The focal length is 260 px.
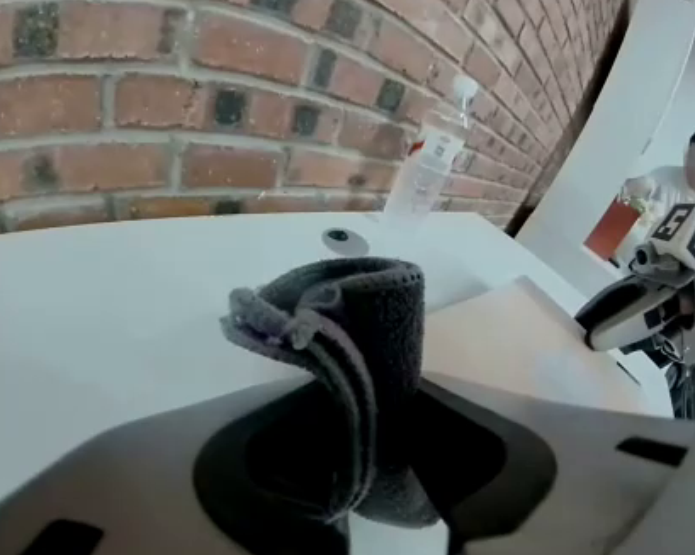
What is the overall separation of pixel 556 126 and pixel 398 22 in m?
0.857

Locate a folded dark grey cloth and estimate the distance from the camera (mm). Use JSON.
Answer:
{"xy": [347, 358], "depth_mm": 77}

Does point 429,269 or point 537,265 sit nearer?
point 429,269

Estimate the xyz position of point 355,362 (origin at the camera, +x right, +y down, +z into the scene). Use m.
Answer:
(0.002, 0.026, 0.077)

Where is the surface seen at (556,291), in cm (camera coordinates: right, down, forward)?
(40.4, 3.5, 41.1)

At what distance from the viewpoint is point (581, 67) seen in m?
0.485

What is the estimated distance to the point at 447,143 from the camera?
0.275 metres

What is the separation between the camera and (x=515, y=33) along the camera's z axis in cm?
29.0

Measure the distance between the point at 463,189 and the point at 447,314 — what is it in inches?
20.02

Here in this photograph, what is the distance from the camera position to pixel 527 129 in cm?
55.1

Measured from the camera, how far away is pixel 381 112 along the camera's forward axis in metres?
0.300

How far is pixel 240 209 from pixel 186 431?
0.784 ft

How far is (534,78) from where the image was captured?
40.9 cm

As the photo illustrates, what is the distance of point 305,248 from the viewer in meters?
0.273

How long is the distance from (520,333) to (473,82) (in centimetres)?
29.2

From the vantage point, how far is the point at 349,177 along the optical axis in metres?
0.353

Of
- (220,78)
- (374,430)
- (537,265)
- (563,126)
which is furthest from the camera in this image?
(563,126)

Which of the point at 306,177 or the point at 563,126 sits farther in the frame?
the point at 563,126
